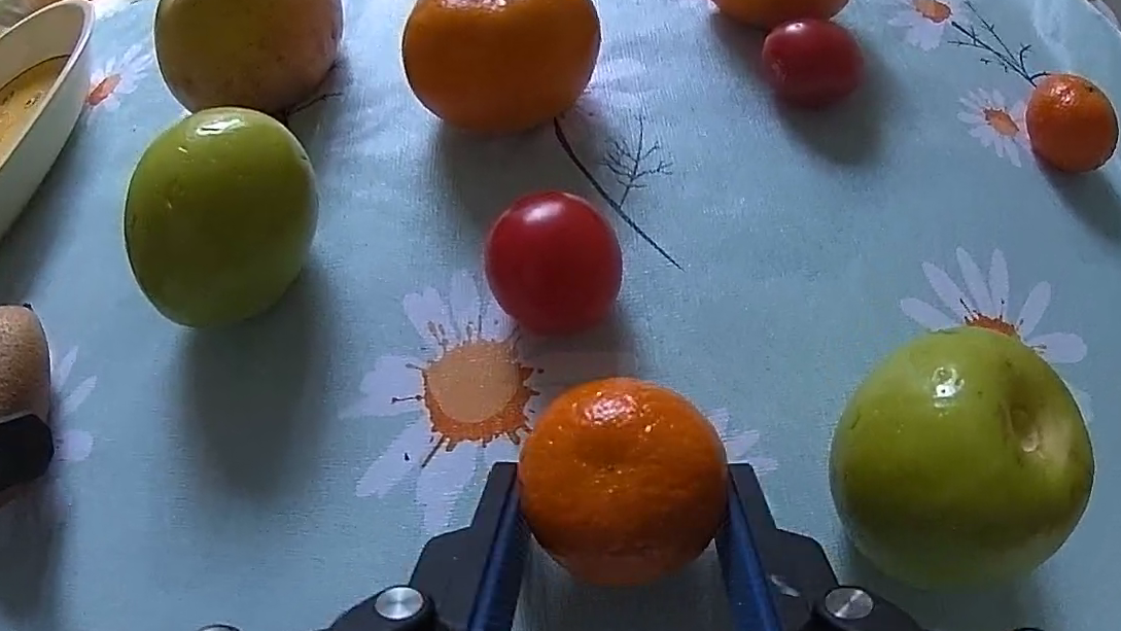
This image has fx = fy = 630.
1. gripper aperture needed for the small mandarin at (624, 478)?
(A) 75 mm
(B) 161 mm
(C) 35 mm
C
2. Depth to the small mandarin at (624, 478), please.
(A) 47 mm
(B) 97 mm
B
3. distance from camera to the tiny mandarin at (1072, 123)?
(A) 164 mm
(B) 354 mm
(C) 763 mm
A
